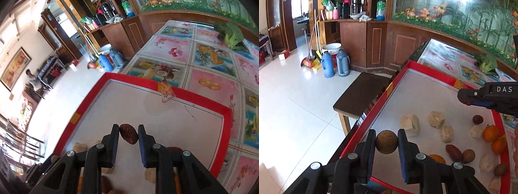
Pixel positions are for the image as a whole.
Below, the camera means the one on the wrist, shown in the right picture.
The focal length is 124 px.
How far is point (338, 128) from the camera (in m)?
0.982
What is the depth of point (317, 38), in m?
1.474
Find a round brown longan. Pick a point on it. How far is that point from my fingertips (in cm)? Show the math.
Where the fingertips would meet: at (385, 134), depth ≈ 13.1 cm
Round brown longan: at (386, 141), depth ≈ 10.2 cm
Ahead = object depth − fingertip depth = 10.2 − 13.1 = -2.9 cm
Right of the fingertips ≈ 0.1 cm
Down from the fingertips ≈ -0.1 cm
Distance = √(ahead² + right² + down²) = √((-2.9)² + 0.1² + (-0.1)²) = 2.9 cm
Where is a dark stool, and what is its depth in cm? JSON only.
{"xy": [361, 94], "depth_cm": 60.5}
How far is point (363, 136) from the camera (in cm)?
14.9
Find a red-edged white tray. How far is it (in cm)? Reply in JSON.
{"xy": [427, 98], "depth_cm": 22.3}
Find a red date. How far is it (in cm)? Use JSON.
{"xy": [453, 152], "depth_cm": 13.6}
